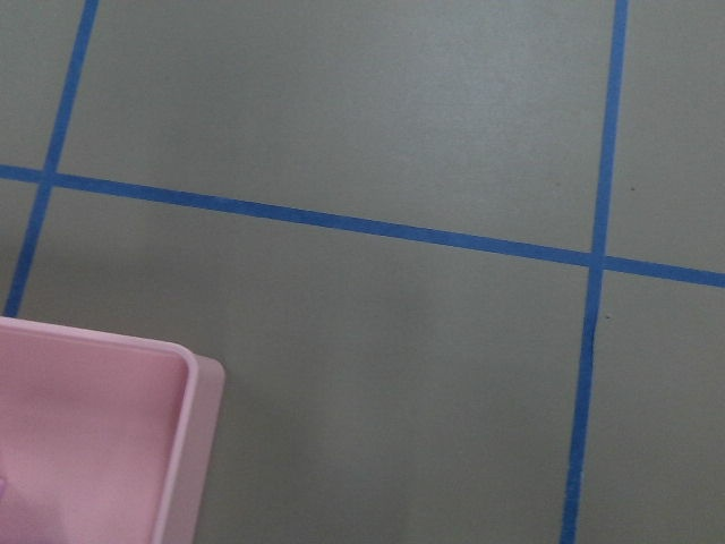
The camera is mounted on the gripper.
What depth does the camera see point (244, 110) at? Use m. -> The camera is 0.382 m from point (244, 110).
What depth does the camera see point (94, 74) at? Use m. -> The camera is 0.383 m from point (94, 74).
What depth does the camera see point (97, 408) at? Use m. -> The camera is 0.346 m from point (97, 408).
